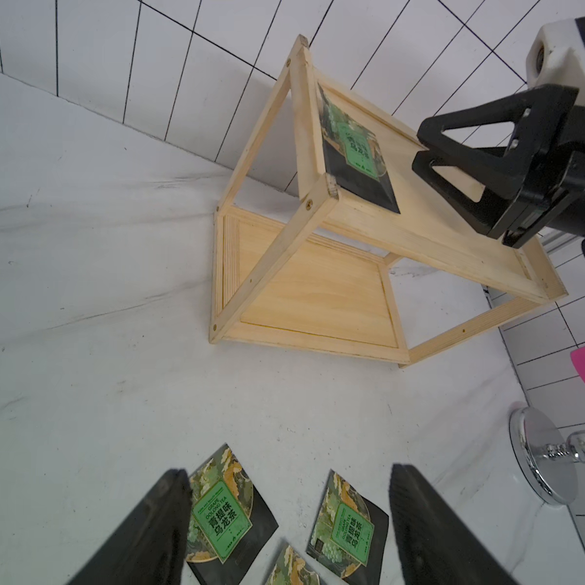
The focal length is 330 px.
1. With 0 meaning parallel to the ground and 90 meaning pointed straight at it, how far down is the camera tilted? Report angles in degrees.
45
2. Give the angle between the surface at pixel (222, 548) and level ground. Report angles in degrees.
2
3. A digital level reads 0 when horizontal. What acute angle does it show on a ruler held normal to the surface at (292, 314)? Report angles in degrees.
88
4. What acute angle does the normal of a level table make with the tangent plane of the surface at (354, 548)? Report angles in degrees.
89
